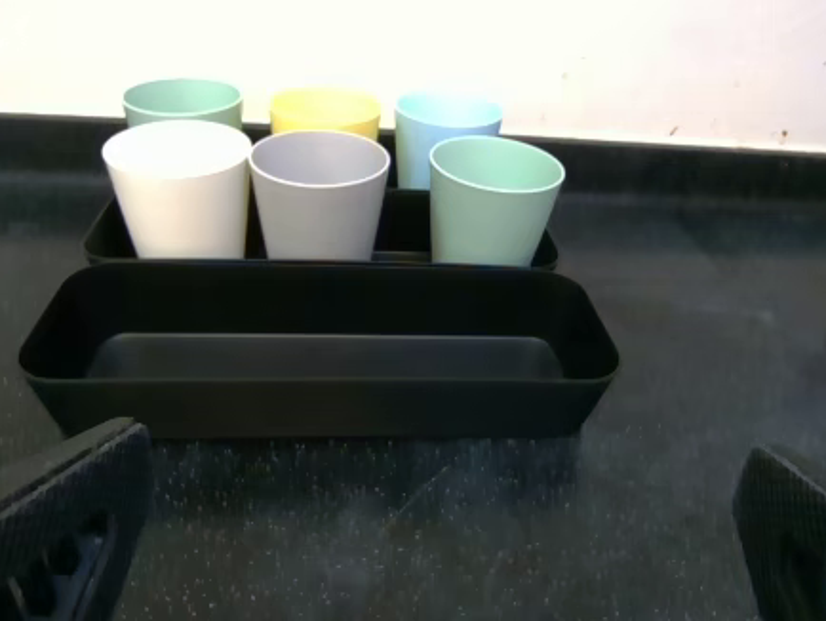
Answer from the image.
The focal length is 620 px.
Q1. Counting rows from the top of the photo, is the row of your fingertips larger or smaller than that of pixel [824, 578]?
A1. The row number is smaller for the fingertips.

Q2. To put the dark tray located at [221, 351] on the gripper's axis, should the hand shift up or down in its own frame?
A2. Move the gripper down.

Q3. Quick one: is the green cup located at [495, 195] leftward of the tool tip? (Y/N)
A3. N

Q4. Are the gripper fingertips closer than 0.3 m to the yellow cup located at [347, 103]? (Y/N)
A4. N

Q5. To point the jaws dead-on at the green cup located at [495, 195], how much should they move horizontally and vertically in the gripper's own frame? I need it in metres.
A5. Go 0.028 m to the right and 0.030 m down.

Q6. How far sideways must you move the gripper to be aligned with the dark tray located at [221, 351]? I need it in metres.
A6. About 0.115 m to the left.

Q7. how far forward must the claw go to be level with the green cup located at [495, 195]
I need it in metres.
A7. 0.239 m in the pointing direction.

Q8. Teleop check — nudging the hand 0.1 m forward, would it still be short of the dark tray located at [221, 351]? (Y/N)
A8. Y

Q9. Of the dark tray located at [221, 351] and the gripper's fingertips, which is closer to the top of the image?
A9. The dark tray located at [221, 351] is closer to the top edge than the gripper's fingertips.

